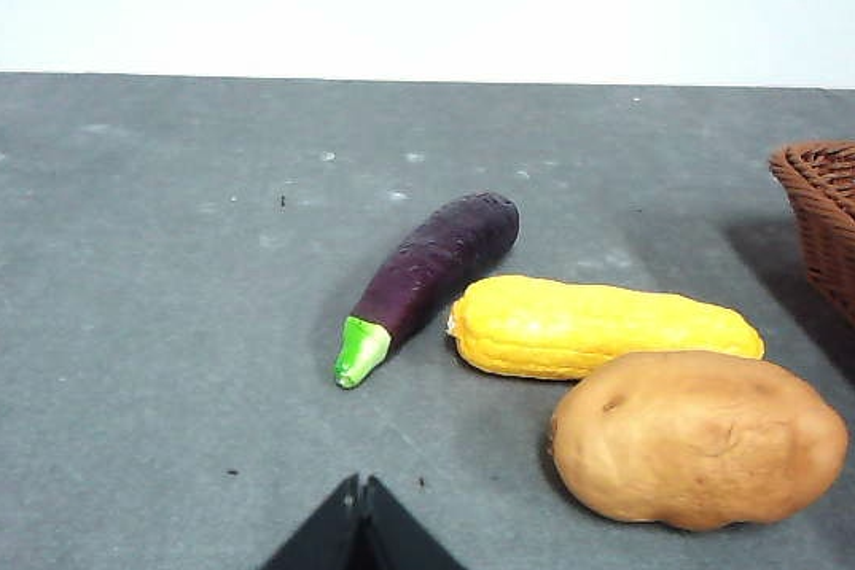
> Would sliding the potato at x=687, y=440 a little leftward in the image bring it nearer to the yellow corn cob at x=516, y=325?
Yes.
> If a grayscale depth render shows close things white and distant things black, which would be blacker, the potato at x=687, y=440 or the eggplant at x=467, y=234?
The eggplant.
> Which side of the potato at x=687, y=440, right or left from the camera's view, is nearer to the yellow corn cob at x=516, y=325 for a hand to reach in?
Left.
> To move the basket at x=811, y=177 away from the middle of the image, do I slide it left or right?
Right.
